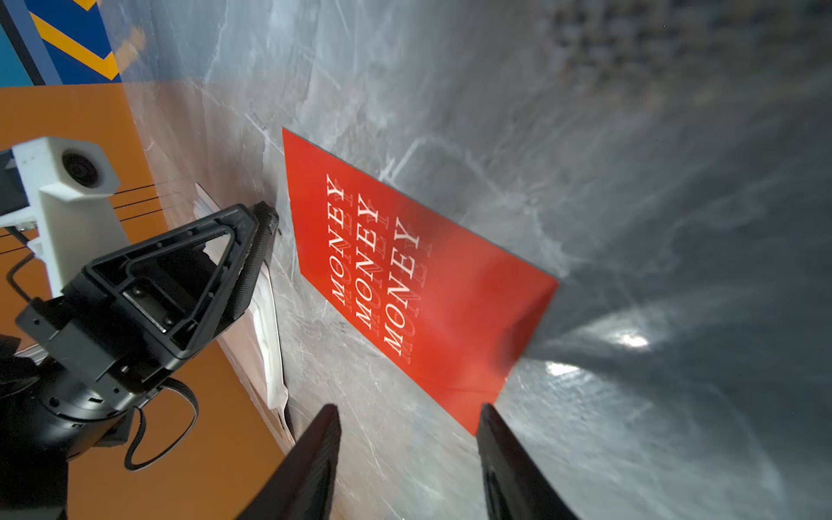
1. Does the TCP fall short of the red card @ (x=446, y=300) after 1 centimetre along its heading? (yes/no)
yes
2. how far to strafe and how far to raise or lower to aim at the red card @ (x=446, y=300)
A rough figure will do. Don't use digits.
right by one centimetre and up by two centimetres
